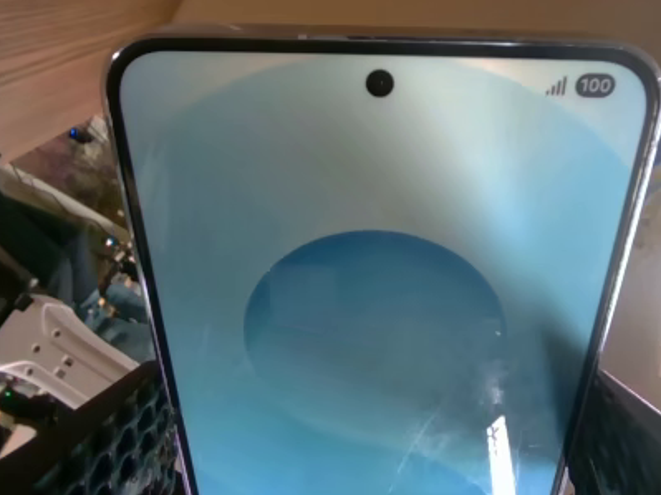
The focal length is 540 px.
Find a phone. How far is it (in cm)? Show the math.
Pixel: (385, 184)
Edge pixels: (141, 266), (623, 266)
Apparent size = 623 - 141 = 482 px
Actual size ≈ 7.2 cm
Distance = focal length * actual size / apparent size = 540 * 7.2 / 482 = 8.1 cm
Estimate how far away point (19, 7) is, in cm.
46.6
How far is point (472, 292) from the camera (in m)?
0.082
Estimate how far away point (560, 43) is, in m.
0.068
